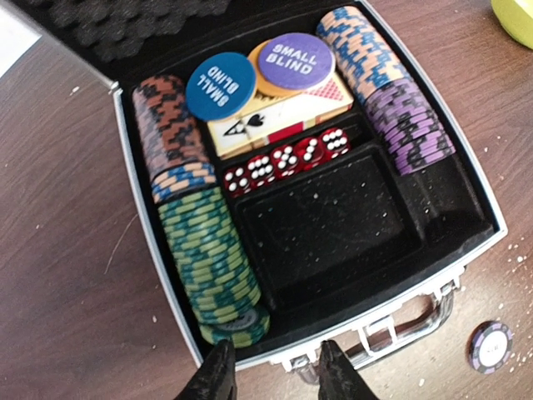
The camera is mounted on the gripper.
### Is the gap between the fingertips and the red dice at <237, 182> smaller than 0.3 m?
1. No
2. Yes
2. Yes

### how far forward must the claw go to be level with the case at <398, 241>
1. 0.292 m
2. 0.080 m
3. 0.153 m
2. 0.080 m

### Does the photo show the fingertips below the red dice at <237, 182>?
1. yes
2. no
1. yes

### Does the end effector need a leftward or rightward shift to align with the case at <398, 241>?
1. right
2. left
1. right

